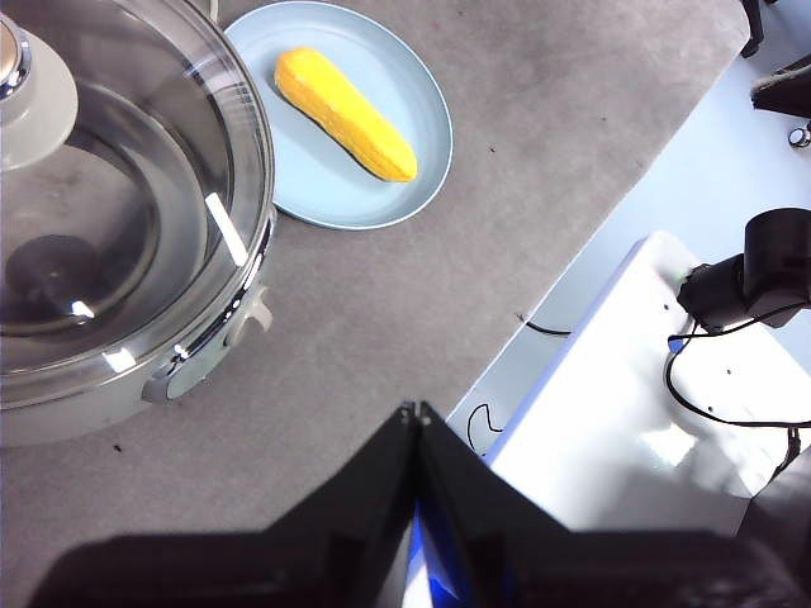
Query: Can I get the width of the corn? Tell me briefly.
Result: Around 4.0cm, I'd say.
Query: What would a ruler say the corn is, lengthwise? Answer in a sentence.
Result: I'd say 13.5cm.
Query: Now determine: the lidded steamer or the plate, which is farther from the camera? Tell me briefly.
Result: The plate, by depth.
